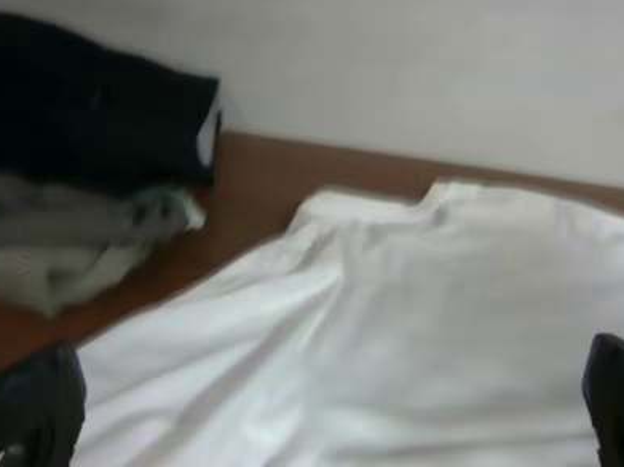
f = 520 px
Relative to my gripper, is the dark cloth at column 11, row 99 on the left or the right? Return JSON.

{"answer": "left"}

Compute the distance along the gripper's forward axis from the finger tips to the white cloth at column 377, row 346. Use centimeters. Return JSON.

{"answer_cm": 19.6}

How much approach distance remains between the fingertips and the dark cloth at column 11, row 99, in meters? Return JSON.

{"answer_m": 0.317}

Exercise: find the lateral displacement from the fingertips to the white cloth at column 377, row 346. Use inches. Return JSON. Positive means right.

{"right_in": 1.0}

